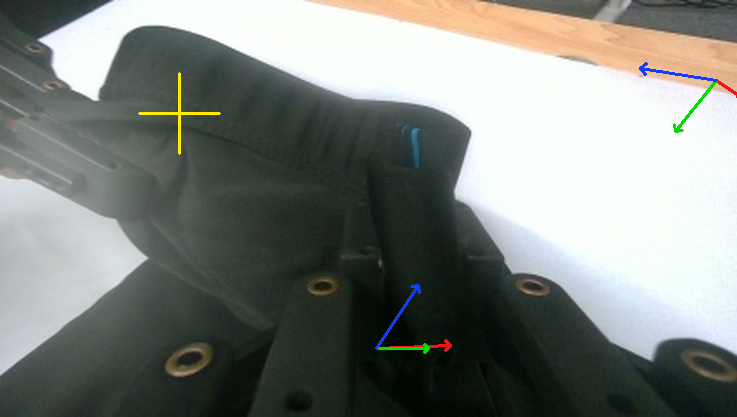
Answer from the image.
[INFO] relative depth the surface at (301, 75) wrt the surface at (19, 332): 11.7 centimetres
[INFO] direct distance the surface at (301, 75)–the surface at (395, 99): 9.3 centimetres
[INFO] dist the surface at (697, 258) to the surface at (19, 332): 35.4 centimetres
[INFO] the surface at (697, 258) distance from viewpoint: 17.9 centimetres
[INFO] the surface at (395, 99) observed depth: 28.5 centimetres
